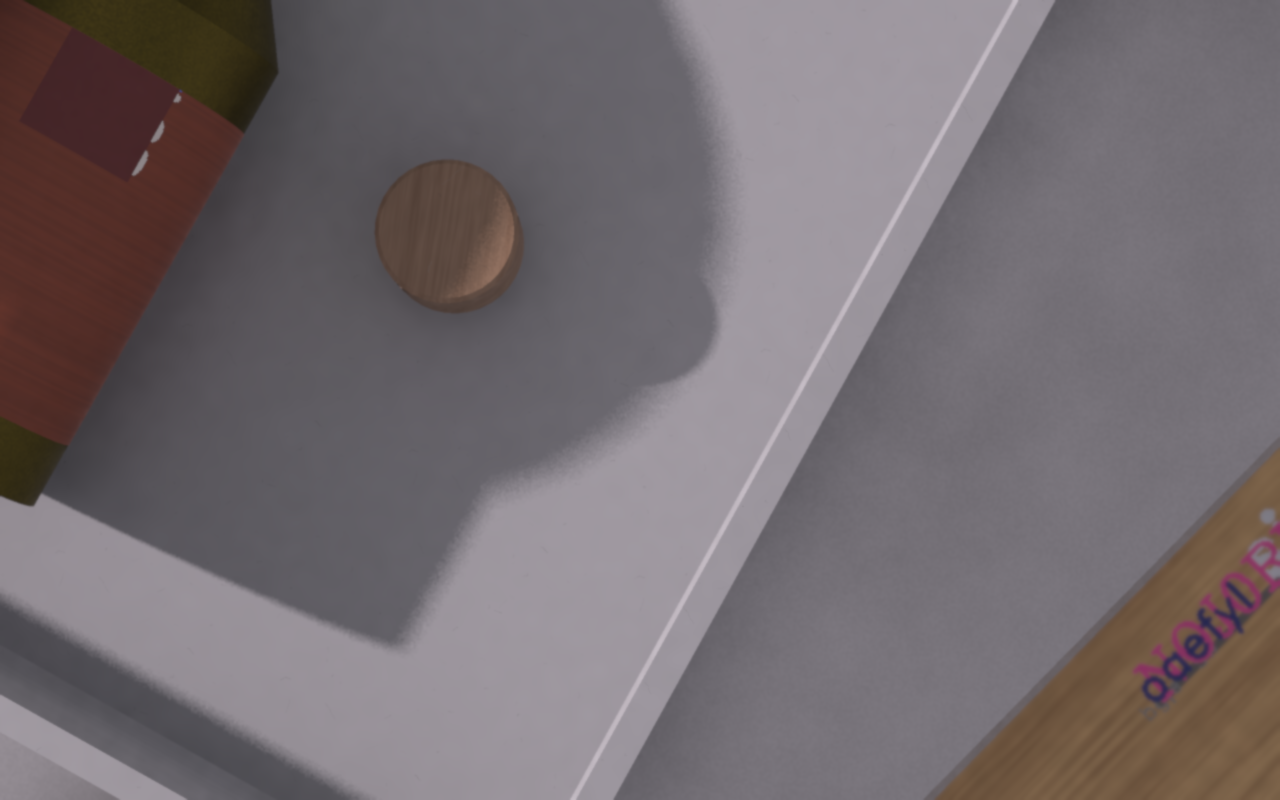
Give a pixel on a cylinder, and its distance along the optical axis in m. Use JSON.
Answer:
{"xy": [449, 236], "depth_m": 0.686}

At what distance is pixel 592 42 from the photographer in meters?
0.719

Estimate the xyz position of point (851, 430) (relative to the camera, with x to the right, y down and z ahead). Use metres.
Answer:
(0.047, 0.007, 0.717)

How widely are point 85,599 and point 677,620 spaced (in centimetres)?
15.0

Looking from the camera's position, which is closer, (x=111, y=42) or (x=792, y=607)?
(x=111, y=42)

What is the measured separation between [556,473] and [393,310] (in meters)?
0.052

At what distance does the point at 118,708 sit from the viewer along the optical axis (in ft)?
2.334

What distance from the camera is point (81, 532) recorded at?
71.4cm

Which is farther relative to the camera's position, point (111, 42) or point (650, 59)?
point (650, 59)

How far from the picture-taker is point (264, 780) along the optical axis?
2.331 feet

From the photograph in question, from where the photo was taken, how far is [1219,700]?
1.530m

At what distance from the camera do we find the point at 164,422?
28.14 inches

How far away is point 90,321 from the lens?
26.12 inches

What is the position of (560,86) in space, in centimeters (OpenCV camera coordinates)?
(-1.8, -7.0, 71.8)

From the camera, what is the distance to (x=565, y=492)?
714 mm

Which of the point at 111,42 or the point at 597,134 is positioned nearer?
the point at 111,42

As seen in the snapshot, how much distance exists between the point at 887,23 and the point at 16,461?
216 millimetres

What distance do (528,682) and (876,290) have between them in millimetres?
131
